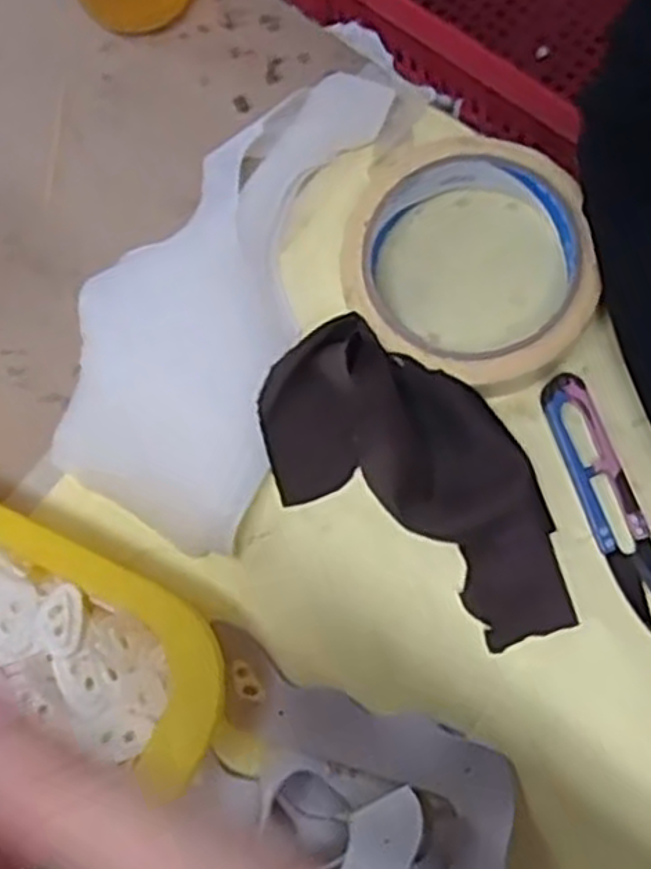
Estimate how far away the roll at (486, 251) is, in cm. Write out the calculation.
Endpoints: (341, 266), (598, 266)
Actual size ≈ 9.9 cm
Size in the image = 598 - 341 = 257 px
Focal length ≈ 950 px
Distance = focal length · actual size / size in the image = 950 · 9.9 / 257 = 36.6 cm
